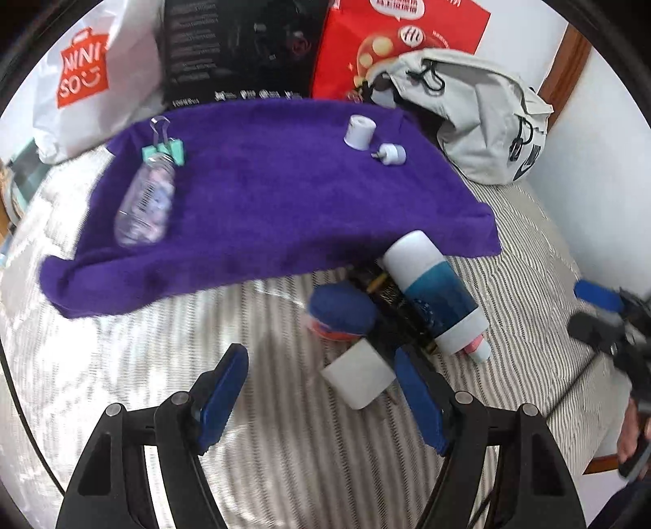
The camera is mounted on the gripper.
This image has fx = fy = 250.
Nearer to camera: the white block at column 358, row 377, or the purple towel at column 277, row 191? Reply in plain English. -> It looks like the white block is nearer.
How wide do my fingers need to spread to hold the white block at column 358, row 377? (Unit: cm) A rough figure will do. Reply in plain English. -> Around 3 centimetres across.
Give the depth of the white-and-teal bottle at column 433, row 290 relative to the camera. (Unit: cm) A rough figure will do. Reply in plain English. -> Depth: 13 centimetres.
